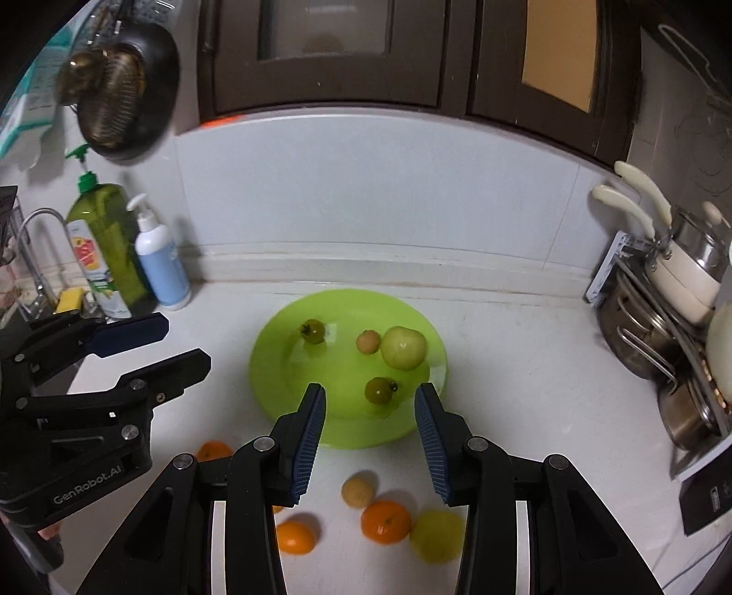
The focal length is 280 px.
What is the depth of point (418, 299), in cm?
41.8
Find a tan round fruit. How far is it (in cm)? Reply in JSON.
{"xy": [357, 492], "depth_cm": 19.9}
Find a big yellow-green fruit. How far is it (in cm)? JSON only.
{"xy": [402, 346], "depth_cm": 29.2}
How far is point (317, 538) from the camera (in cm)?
18.3
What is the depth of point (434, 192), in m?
0.348
